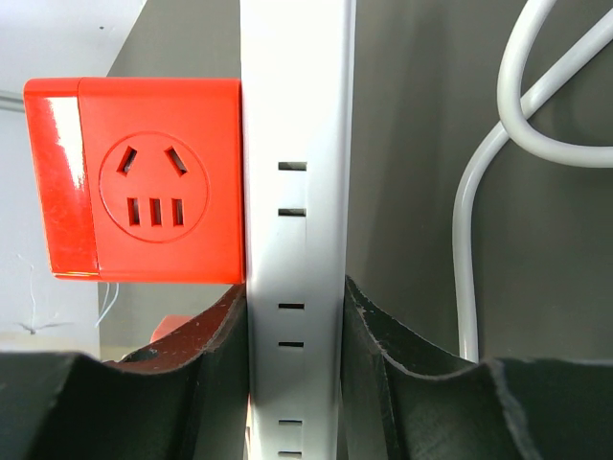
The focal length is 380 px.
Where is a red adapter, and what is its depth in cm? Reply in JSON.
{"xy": [137, 155], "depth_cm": 10.4}
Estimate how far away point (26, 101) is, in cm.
10.2
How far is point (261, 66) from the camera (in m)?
0.096
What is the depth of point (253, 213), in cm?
10.7
